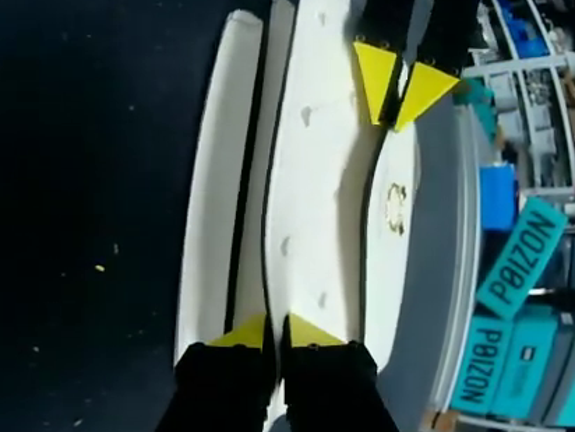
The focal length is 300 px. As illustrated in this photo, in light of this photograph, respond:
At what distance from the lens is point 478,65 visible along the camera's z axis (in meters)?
2.158

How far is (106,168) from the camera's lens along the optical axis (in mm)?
100

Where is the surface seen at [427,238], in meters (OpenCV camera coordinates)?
(0.180, 0.030, 0.349)

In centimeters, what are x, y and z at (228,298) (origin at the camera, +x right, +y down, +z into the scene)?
(-2.8, 3.9, 13.4)

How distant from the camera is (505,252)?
0.681 m

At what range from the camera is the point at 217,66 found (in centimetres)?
13.1

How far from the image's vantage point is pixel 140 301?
11.1 cm

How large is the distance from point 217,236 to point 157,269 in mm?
32

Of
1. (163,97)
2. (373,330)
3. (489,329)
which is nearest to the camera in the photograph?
(163,97)

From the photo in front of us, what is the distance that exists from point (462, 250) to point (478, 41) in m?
1.642

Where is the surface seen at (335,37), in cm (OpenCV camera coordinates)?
(2.3, -8.2, 11.8)

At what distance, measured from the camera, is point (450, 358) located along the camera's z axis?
763 mm

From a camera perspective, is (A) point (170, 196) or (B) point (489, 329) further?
(B) point (489, 329)

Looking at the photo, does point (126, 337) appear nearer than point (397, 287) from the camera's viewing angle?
Yes

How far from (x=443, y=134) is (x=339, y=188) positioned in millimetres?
392

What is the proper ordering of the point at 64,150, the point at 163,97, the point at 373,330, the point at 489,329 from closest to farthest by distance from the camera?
the point at 64,150, the point at 163,97, the point at 373,330, the point at 489,329

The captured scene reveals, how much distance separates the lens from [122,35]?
0.097m

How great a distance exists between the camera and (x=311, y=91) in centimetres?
10.8

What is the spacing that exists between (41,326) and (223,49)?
0.504ft

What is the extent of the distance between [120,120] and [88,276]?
64mm

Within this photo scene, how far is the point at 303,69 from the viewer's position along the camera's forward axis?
10.4 centimetres

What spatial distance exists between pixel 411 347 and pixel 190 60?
1.261 feet

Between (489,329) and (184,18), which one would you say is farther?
(489,329)
